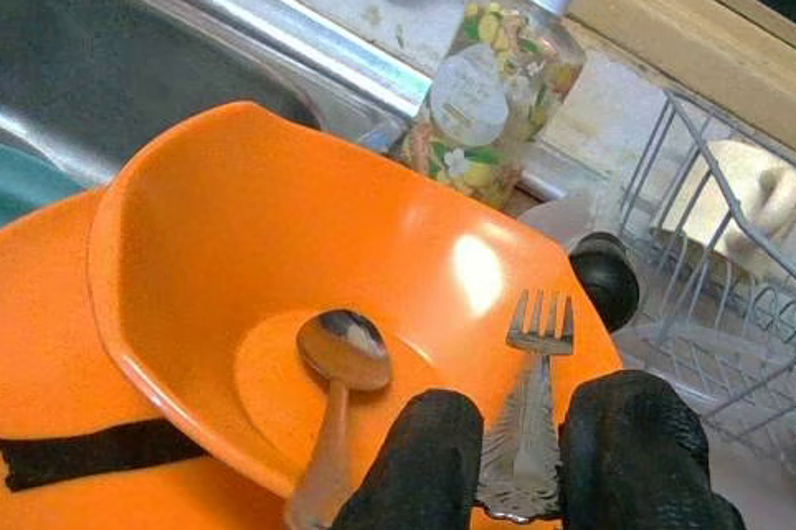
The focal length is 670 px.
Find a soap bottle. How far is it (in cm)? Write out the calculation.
Pixel: (514, 61)
Edge pixels: (452, 43), (564, 97)
Apparent size = √((564 - 452)² + (97 - 43)²) = 124 px
Physical size ≈ 7.8 cm
Depth = focal length × physical size / apparent size = 670 × 7.8 / 124 = 42.1 cm
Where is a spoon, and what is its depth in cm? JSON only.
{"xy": [341, 345], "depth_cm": 25.9}
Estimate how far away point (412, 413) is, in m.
0.096
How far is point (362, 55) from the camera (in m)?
0.521
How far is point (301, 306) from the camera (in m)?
0.271
